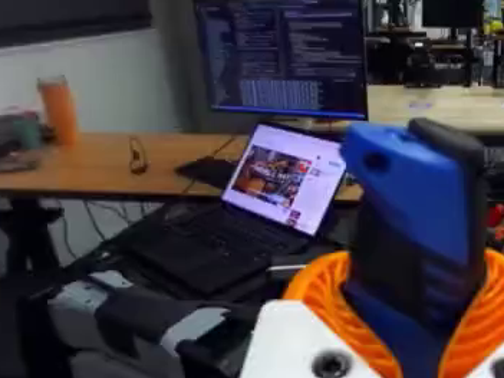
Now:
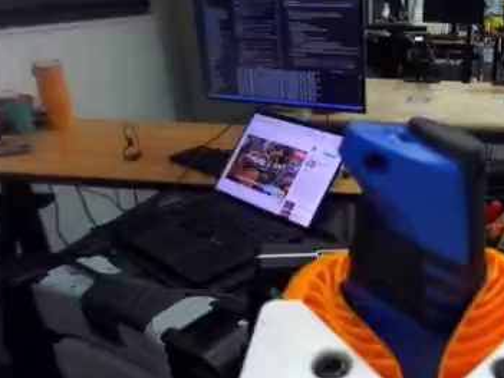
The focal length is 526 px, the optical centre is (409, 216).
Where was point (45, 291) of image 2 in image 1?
[60, 306]
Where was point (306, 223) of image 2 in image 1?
[312, 231]
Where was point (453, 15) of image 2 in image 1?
[452, 19]
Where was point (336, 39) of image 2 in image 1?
[337, 48]
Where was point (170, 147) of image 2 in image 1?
[175, 159]
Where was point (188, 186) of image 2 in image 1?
[194, 197]
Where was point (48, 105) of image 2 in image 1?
[54, 121]
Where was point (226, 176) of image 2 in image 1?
[232, 186]
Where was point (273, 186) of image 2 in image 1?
[278, 195]
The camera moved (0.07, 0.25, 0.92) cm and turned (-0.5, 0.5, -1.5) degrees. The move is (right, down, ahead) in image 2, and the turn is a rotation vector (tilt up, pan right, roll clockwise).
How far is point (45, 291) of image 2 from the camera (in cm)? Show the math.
Match in image 1: (60, 306)
Lens distortion: small
With the camera's turn undone = (60, 306) rotated by (0.5, -0.5, 1.5) degrees = (52, 293)
Parallax in x = 52 - 45 = 7 px, too small to triangulate
Estimated depth ≈ 45.5 cm
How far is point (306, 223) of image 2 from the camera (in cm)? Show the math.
Match in image 1: (312, 231)
Lens distortion: small
With the camera's turn undone = (312, 231) rotated by (0.5, -0.5, 1.5) degrees = (307, 224)
Parallax in x = 307 - 306 = 1 px, too small to triangulate
Estimated depth ≈ 106.6 cm
